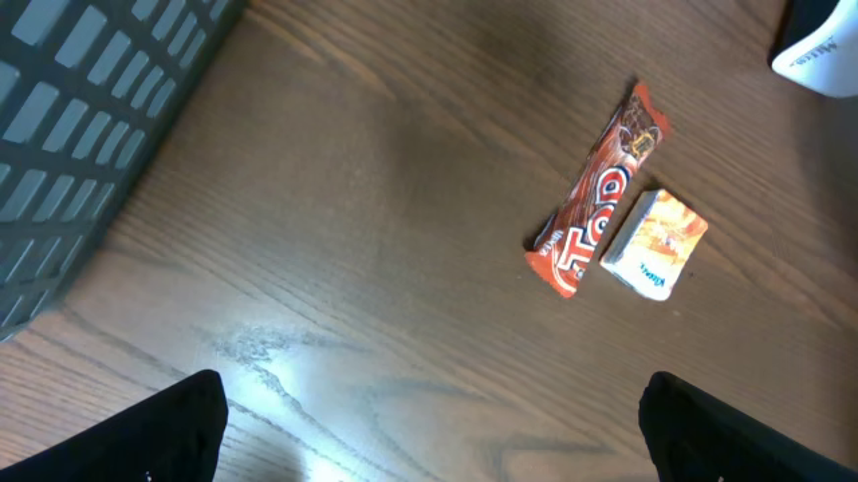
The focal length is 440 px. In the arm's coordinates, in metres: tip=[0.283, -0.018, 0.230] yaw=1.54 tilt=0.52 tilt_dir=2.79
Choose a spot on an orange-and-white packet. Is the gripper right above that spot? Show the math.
Orange-and-white packet: pixel (565, 248)
Where the gripper would land: (375, 296)
Gap right in the image ≈ 0.141 m
Gap up in the image ≈ 0.038 m
Image right, in the arm's axes = (cos(yaw), sin(yaw)) = (cos(1.54), sin(1.54)) = (0.031, 1.000)
Image up, in the arm's axes = (-sin(yaw), cos(yaw)) = (-1.000, 0.031)
Move = gap right × image right + gap up × image up = 0.141 × (0.031, 1.000) + 0.038 × (-1.000, 0.031) = (-0.034, 0.142) m
New position = tip + move = (0.283, -0.018) + (-0.034, 0.142) = (0.249, 0.124) m
Length of the move = √((-0.034)² + 0.142²) = 0.146 m
Lined up (within 0.02 m)? 0.146 ≥ 0.02, so no
